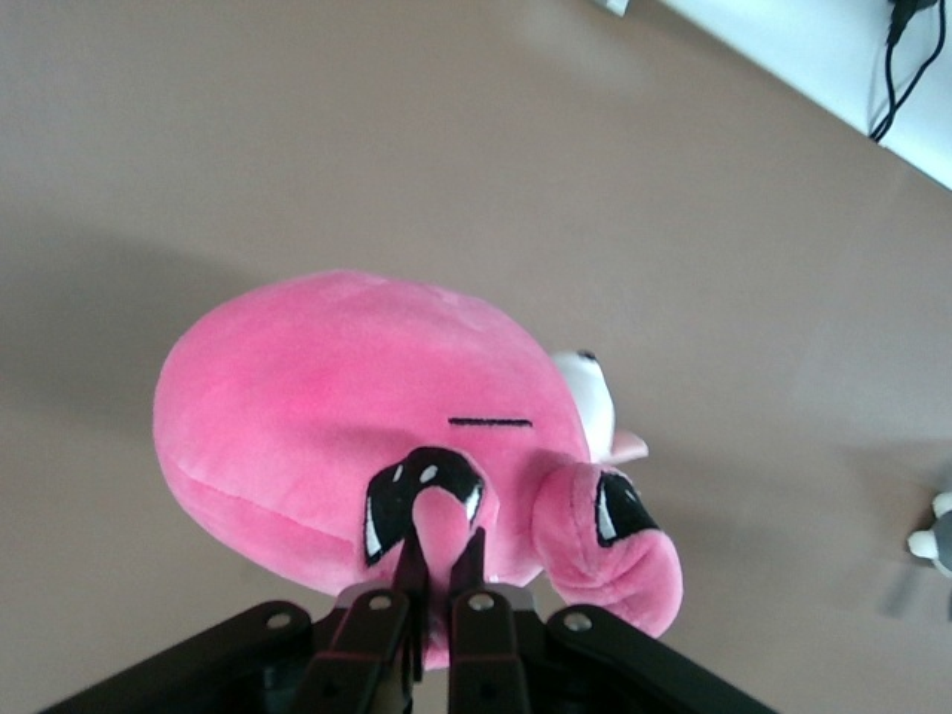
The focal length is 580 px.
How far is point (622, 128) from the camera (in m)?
0.595
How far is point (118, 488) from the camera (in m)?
0.506
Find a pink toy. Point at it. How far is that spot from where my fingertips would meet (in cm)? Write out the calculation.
Where the fingertips would meet: at (444, 581), depth ~ 16.4 cm
Pink toy: at (338, 409), depth ~ 18.6 cm
Forward = object depth - fingertip depth = 18.6 - 16.4 = 2.2 cm
Right of the fingertips ~ -3.5 cm
Down from the fingertips ~ -4.7 cm
Straight-line distance = sqrt(forward**2 + right**2 + down**2) = sqrt(2.2**2 + (-3.5)**2 + (-4.7)**2) = 6.3 cm
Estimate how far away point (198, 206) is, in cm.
48.5
